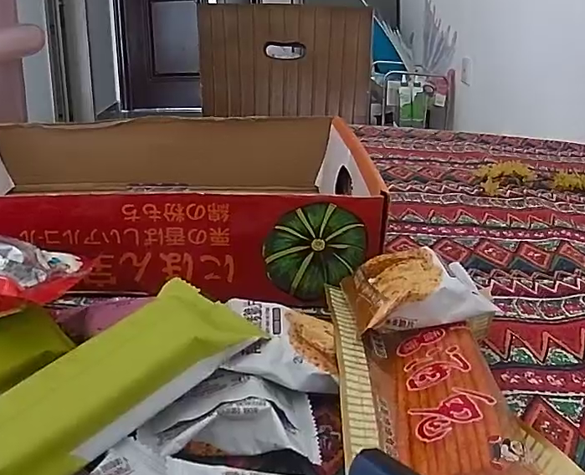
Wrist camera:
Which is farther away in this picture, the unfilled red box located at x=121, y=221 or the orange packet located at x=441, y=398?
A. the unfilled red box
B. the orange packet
A
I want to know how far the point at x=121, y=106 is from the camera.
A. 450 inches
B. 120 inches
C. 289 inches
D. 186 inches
D
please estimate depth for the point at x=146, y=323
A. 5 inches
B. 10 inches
B
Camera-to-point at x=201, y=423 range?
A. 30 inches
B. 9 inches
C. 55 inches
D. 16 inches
B
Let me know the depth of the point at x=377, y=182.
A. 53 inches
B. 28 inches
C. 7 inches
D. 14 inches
D
